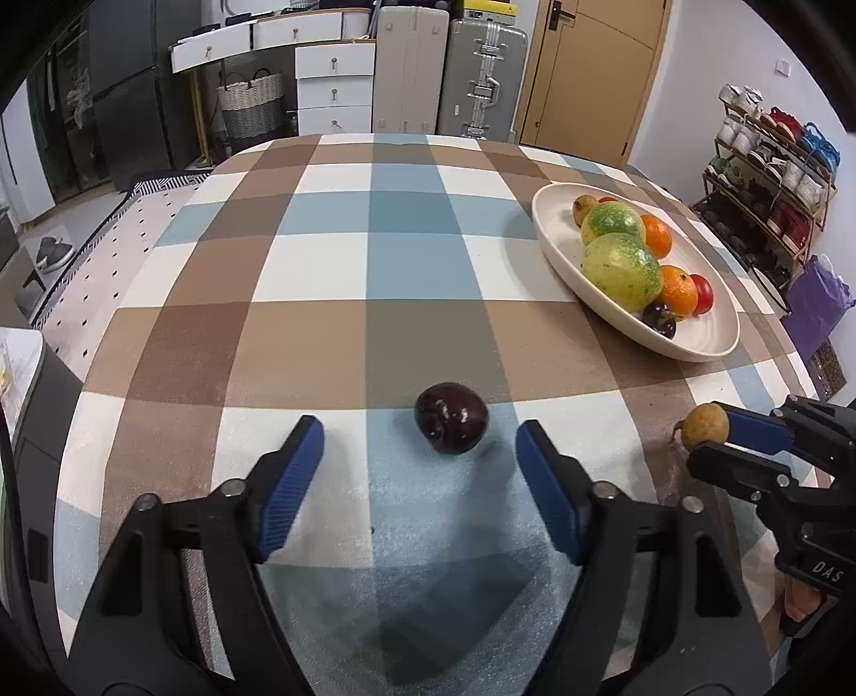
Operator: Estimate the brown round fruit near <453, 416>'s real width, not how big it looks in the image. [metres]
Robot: 0.029
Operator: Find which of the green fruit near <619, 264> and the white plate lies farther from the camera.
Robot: white plate
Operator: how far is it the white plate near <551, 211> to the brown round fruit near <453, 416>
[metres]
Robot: 0.241
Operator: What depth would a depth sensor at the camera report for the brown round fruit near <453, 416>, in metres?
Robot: 0.134
